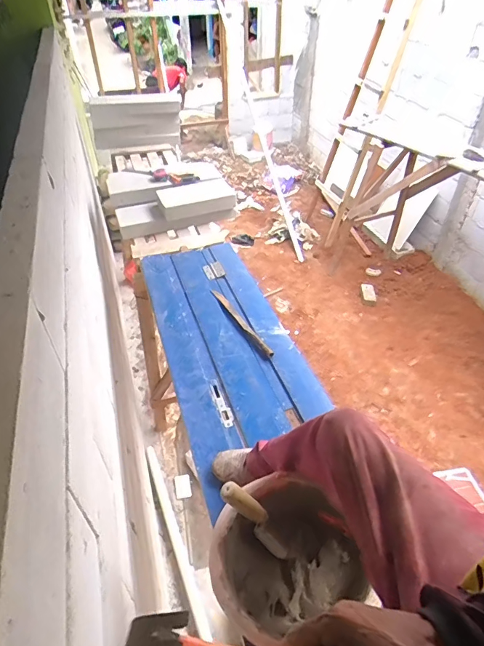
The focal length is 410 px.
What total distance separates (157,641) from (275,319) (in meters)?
1.253

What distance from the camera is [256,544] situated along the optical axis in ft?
2.605

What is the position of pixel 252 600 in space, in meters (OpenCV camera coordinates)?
(0.019, 0.491, 0.730)

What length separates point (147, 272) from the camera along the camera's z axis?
1.801 m

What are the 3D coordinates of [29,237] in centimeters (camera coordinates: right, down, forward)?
(-40.1, -16.1, 77.9)

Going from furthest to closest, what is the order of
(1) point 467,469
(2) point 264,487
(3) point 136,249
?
(1) point 467,469, (3) point 136,249, (2) point 264,487

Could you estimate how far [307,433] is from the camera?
701mm

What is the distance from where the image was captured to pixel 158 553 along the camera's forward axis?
208.9 centimetres

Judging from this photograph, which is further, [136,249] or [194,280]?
[136,249]

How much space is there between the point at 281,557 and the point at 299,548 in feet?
0.155

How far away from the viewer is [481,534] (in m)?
0.477

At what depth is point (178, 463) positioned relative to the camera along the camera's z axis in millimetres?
2510

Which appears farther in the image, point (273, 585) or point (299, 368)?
point (299, 368)

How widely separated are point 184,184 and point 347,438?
2.043m

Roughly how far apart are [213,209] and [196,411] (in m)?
1.276

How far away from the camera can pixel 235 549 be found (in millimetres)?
775

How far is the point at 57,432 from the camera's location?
25.90 inches

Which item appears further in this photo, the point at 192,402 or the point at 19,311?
the point at 192,402

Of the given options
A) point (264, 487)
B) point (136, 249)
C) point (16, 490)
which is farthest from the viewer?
point (136, 249)

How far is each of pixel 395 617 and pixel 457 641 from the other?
0.052 m

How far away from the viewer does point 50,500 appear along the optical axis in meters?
0.549

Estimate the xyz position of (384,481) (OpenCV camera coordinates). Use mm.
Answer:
(184, 204, 534)

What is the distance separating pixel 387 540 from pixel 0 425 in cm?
47.0
